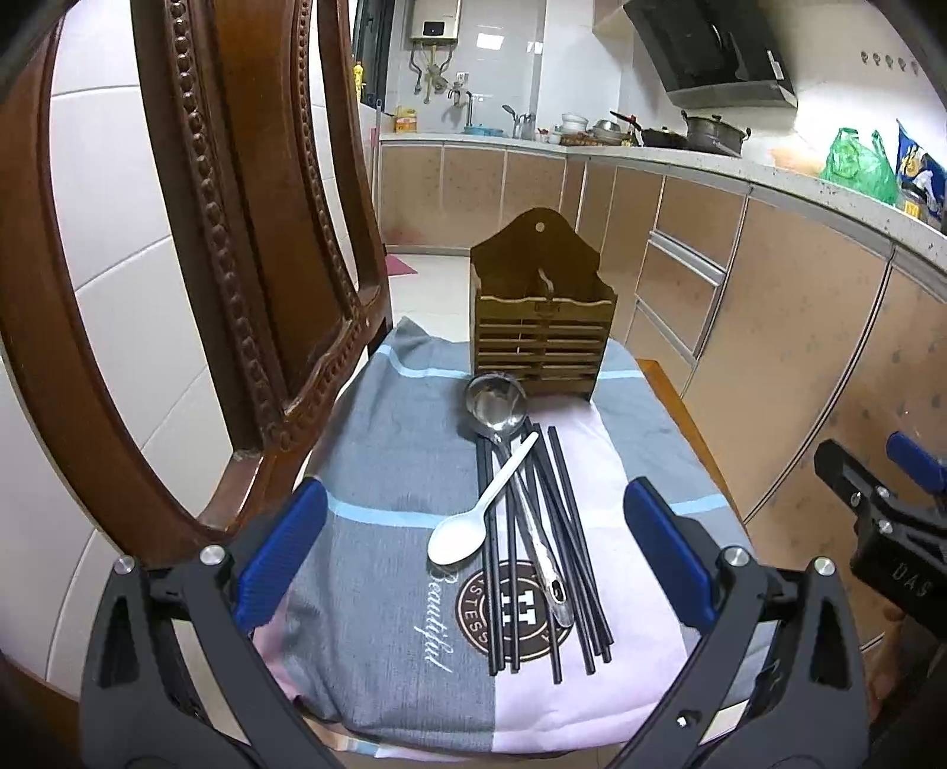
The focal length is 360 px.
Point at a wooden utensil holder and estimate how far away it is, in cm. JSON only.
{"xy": [542, 323], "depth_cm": 35.1}
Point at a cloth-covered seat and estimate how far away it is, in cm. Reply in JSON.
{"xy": [391, 450], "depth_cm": 33.9}
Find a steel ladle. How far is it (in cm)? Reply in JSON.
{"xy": [498, 409], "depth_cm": 35.7}
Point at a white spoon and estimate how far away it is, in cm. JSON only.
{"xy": [474, 521], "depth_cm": 27.2}
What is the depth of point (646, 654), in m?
0.173
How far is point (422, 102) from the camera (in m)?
2.049
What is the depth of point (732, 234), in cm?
64.4
